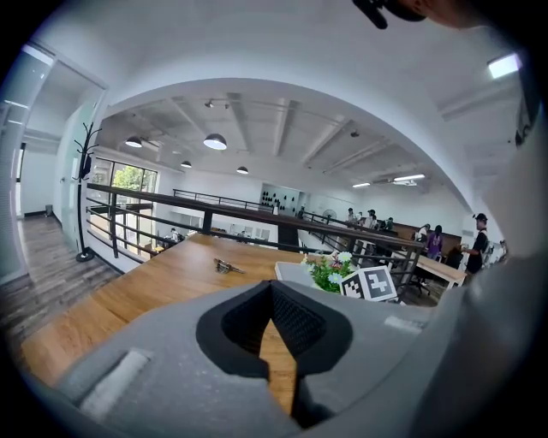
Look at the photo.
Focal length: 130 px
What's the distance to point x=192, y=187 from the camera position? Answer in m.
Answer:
It's roughly 7.194 m from the lens.
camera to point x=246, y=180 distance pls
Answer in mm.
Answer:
I'd estimate 7331 mm.
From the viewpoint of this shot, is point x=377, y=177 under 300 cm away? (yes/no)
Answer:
No.
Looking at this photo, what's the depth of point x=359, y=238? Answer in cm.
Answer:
It's roughly 110.9 cm from the lens.
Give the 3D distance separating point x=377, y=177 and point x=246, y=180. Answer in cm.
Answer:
They're about 693.6 cm apart.
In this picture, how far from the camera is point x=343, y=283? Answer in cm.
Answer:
Maybe 25.8 cm.
